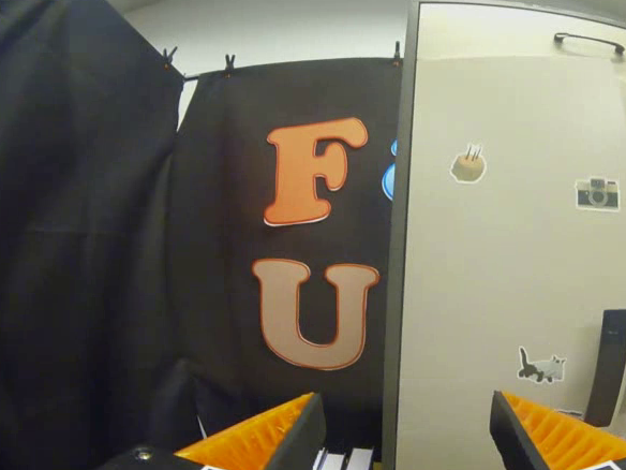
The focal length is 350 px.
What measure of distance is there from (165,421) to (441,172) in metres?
0.91

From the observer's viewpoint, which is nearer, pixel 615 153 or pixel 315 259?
pixel 615 153

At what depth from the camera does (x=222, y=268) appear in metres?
0.91

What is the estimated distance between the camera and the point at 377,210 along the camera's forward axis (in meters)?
0.81

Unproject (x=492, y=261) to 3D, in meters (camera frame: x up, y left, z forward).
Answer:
(-0.033, -0.190, 0.329)

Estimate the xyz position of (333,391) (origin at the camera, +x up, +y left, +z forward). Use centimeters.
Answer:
(-44.4, -3.0, 78.9)

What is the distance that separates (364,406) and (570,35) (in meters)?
0.98

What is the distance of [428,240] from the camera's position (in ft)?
1.18

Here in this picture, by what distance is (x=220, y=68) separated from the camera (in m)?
1.09

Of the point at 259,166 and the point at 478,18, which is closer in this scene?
the point at 478,18

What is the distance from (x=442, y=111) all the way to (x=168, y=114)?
0.90 m

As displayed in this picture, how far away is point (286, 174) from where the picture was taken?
35.64 inches

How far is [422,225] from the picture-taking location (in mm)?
363

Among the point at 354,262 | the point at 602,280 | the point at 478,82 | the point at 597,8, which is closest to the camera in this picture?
the point at 602,280

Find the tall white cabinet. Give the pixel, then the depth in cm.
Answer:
(541,276), 30.5 cm

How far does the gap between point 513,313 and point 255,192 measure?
75.0 cm

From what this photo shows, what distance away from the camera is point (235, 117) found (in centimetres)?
101.1

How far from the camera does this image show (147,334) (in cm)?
77.0
